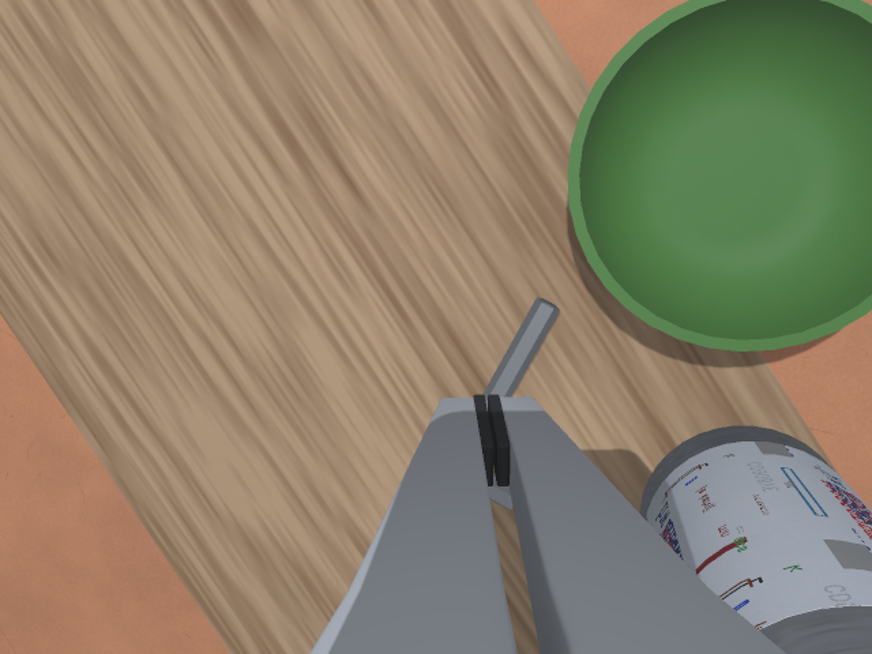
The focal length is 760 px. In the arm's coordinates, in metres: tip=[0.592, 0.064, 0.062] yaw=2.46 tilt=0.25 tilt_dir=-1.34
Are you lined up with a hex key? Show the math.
Hex key: at (518, 367)
Spot straight below the gripper: (521, 334)
Offset right in the image: about -0.001 m
Offset up in the image: about -0.010 m
Image right, in the arm's axes = (cos(yaw), sin(yaw)) = (cos(2.46), sin(2.46)) = (-0.777, 0.630)
Image up, in the arm's axes = (-sin(yaw), cos(yaw)) = (-0.630, -0.777)
Move = offset right * image right + offset up * image up = -0.001 * (-0.777, 0.630) + (-0.010) * (-0.630, -0.777) = (0.007, 0.007) m
Goal = tip + move = (0.592, 0.064) + (0.007, 0.007) = (0.599, 0.071) m
Length of the move = sqrt(0.007^2 + 0.007^2) = 0.010 m
Lined up (within 0.02 m)? 0.010 < 0.02, so yes
